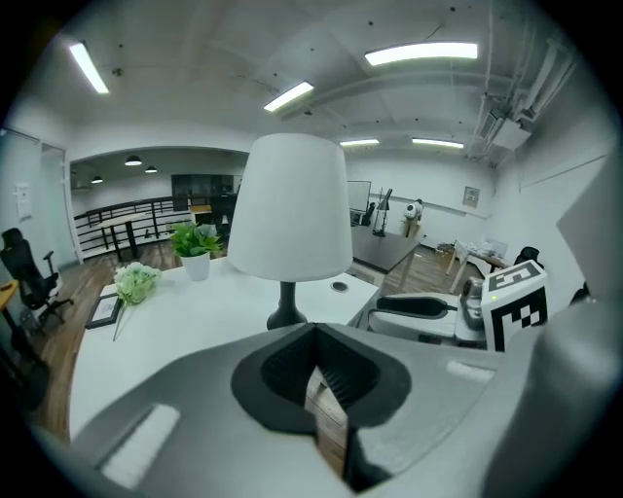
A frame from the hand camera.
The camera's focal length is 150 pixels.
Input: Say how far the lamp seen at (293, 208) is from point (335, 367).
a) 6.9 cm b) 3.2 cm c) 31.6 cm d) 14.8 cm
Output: d)
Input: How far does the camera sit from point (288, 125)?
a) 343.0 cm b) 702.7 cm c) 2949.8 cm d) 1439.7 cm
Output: a)
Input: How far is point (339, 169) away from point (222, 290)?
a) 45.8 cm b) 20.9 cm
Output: a)
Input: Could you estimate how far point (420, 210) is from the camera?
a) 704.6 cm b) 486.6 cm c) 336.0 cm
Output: c)
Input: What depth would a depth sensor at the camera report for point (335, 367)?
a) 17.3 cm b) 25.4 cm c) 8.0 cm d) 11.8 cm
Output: c)
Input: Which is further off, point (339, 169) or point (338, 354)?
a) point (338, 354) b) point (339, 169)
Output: b)
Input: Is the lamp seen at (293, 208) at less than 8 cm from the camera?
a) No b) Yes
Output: a)
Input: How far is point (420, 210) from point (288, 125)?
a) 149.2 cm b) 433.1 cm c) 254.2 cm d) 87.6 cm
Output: b)
